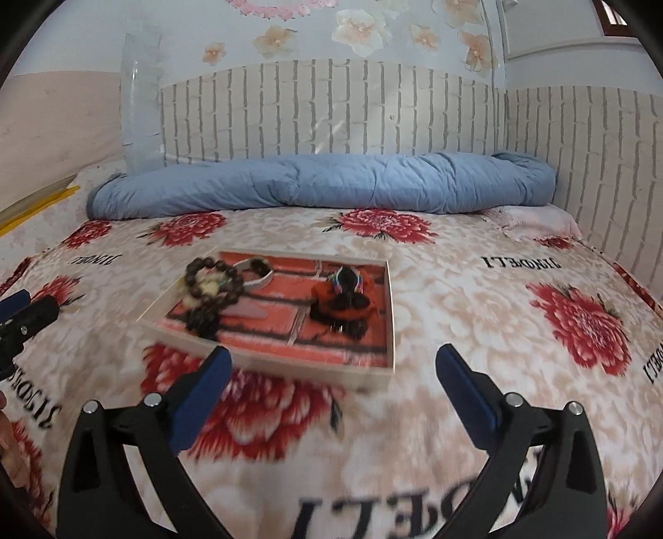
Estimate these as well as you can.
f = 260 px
**Question:** The pink pillow at x=535, y=220 — depth?
**Answer:** 65.3 centimeters

**Question:** How far back from the lens is the orange-black scrunchie at x=346, y=286?
**Answer:** 31.6 centimeters

**Question:** In this picture, how far from the camera is the white brick-pattern wall at x=332, y=112?
**Answer:** 102.1 centimeters

**Question:** If you measured from the camera, would the rolled blue duvet at x=323, y=187 or the shallow white-rimmed tray at x=390, y=315 be closer?
**Answer:** The shallow white-rimmed tray

**Question:** When you look at this photo, can you tell me which of the two, the point at x=365, y=96 or the point at x=337, y=306, is positioned farther away from the camera that took it?
**Answer:** The point at x=365, y=96

**Question:** In this picture, how far from the camera is the point at x=427, y=183?
**Answer:** 75.9 centimeters

